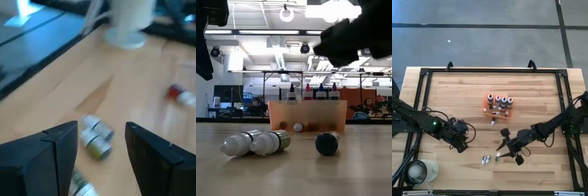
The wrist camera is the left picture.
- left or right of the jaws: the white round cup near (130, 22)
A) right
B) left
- A
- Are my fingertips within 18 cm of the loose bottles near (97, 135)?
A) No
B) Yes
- B
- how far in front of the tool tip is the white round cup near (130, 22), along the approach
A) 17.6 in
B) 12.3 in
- B
